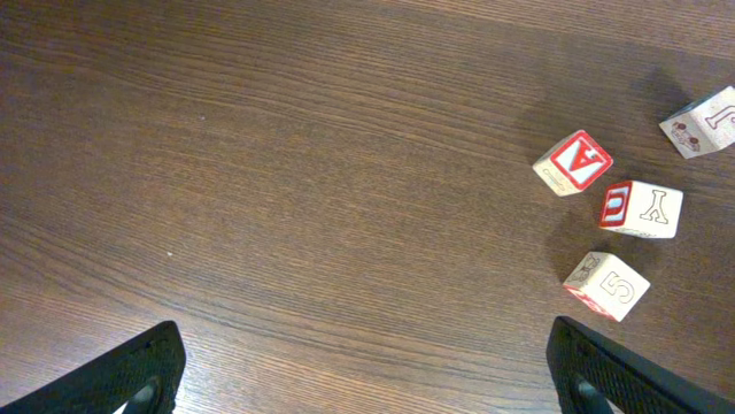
The lateral correction needed for the plain-faced block seen at 603,282 is to the right.
To point right at the pale end block seen at 697,128, the image-frame shift for the gripper is up.
To reach the pale end block seen at 697,128, the hand has to go right.
The gripper's remaining advance to be level with the plain-faced block seen at 603,282 is 11.6 cm.
